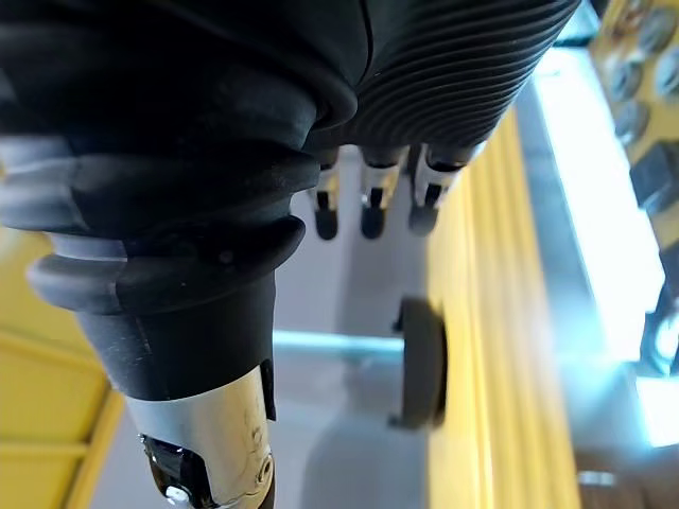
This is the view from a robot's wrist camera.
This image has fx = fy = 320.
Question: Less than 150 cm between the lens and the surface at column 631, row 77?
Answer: yes

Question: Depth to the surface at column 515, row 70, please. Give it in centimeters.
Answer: about 7.0 cm

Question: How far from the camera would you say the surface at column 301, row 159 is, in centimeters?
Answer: about 6.9 cm

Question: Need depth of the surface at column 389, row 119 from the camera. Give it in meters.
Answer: about 0.080 m

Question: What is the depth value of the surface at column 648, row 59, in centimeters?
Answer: about 71.0 cm

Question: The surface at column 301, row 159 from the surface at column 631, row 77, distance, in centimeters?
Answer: about 110.4 cm

